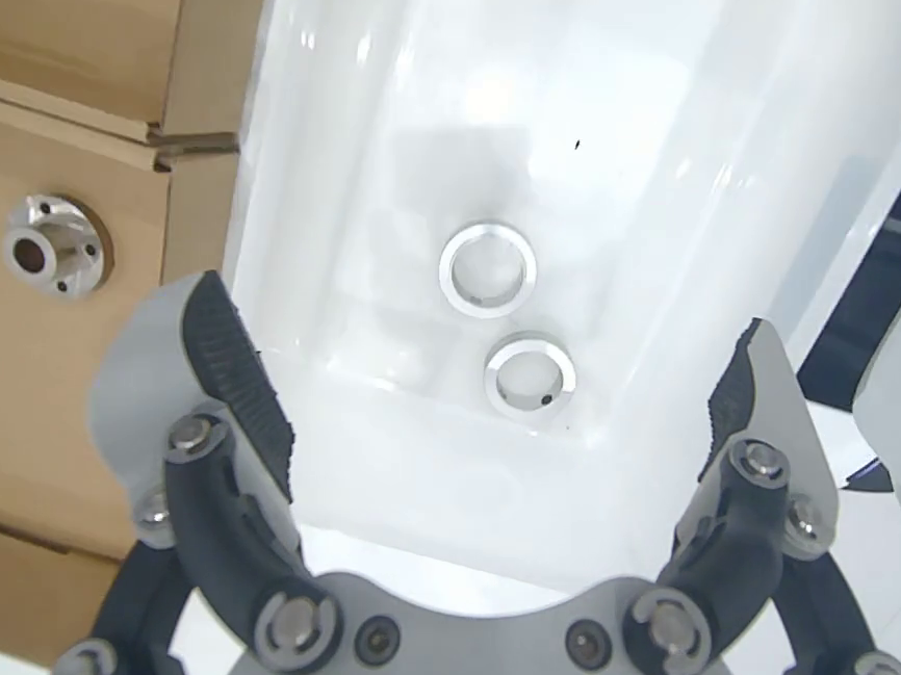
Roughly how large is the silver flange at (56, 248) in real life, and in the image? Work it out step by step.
Actual size ≈ 4.8 cm
Opposite edges: (43, 290), (73, 201)
Apparent size = sqrt((73 - 43)^2 + (290 - 201)^2) = 94 px
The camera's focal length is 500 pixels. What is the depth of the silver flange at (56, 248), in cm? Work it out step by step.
Distance from the camera = focal length * actual size / apparent size = 500 * 4.8 / 94 = 25.5 cm
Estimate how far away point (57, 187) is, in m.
0.247
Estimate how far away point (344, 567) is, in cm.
32.5
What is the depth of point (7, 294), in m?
0.267
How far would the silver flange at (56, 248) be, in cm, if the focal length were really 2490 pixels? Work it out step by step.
Distance from the camera = focal length * actual size / apparent size = 2490 * 4.8 / 94 = 127.1 cm
